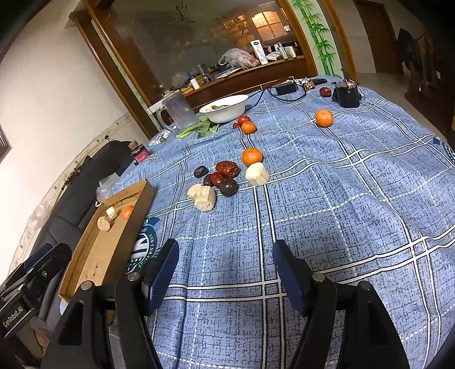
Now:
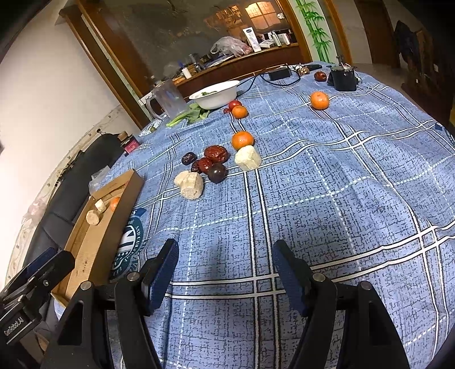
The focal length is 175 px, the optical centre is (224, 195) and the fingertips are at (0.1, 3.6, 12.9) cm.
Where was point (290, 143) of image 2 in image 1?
[296, 161]
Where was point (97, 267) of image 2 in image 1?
[110, 273]
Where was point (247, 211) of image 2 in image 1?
[256, 223]
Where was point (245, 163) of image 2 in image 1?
[255, 179]
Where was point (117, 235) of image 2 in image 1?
[130, 242]
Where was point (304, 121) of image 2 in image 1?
[309, 139]
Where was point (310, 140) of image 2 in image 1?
[315, 158]
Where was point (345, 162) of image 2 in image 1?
[345, 180]
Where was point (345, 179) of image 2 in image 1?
[344, 195]
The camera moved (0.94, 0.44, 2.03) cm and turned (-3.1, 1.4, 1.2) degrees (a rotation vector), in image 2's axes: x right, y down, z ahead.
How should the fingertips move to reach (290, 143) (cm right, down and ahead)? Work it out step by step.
Match in image 1: (296, 161)
Lens distortion: small
Corrected for the turn = (296, 161) rotated by (3.1, -1.4, -1.2) degrees = (291, 150)
Parallax in y = 150 - 143 = 7 px, too small to triangulate
Depth ~ 21.2 cm
Right of the camera ~ 8.6 cm
Down from the camera ~ -6.9 cm
Offset = (right, down, depth) - fingertips = (8.6, -6.9, 21.2) - (0.1, 3.6, 12.9) = (8.5, -10.5, 8.3) cm
If I closed now, would that point be between the fingertips? no
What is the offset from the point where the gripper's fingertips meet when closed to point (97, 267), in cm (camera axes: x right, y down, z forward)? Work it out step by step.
Match in image 1: (110, 273)
Lens distortion: too large to triangulate
Depth ~ 18.5 cm
Right of the camera ~ -18.1 cm
Down from the camera ~ 10.2 cm
Offset = (right, down, depth) - fingertips = (-18.1, 10.2, 18.5) - (0.1, 3.6, 12.9) = (-18.2, 6.6, 5.6) cm
If I closed now, would that point be between the fingertips? no
